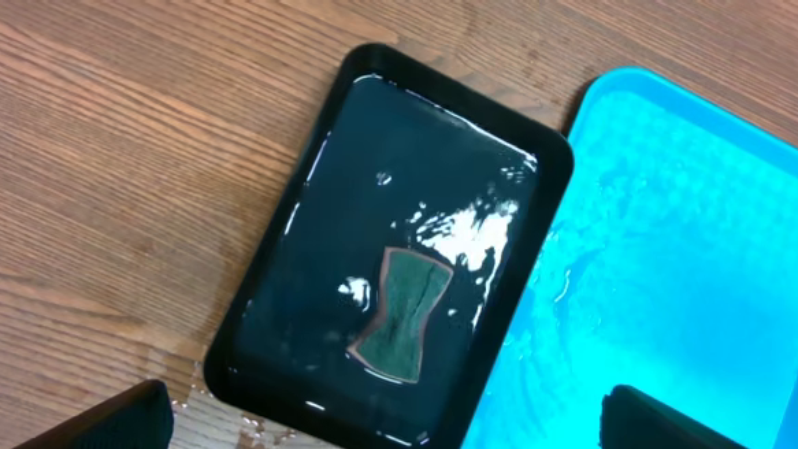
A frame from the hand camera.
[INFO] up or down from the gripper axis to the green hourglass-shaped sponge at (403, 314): down
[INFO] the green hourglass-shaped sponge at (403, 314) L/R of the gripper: right
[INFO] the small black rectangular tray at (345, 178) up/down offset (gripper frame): 1.3 in down
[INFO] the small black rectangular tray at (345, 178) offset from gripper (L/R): 1.3 in to the left
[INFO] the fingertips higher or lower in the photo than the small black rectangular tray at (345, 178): lower
